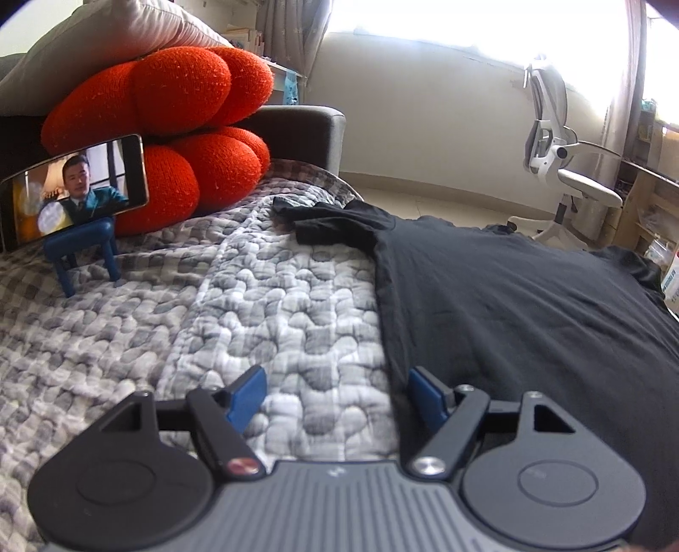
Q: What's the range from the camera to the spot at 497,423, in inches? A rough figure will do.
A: 3 inches.
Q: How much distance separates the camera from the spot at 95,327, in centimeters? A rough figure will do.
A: 19 centimeters.
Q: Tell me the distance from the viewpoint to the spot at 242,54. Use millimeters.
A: 320 millimeters.
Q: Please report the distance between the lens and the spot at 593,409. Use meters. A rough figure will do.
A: 0.14 meters.
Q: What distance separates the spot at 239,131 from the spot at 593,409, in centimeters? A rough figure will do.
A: 53 centimeters.
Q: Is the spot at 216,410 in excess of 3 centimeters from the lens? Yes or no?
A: Yes.
